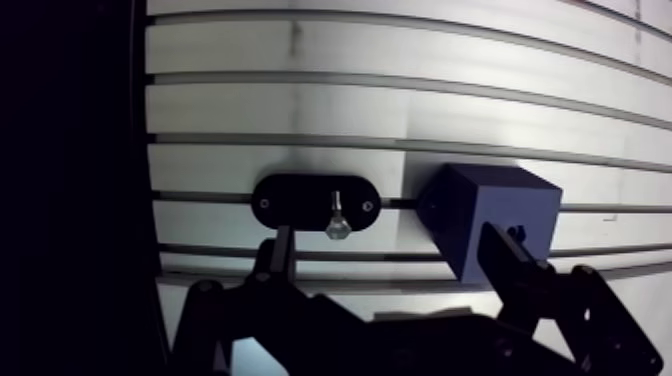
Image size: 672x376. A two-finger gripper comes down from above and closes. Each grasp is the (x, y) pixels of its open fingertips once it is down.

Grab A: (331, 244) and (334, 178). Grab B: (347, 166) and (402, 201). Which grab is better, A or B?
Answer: A

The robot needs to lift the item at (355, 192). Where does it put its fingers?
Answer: [[295, 222], [371, 232]]

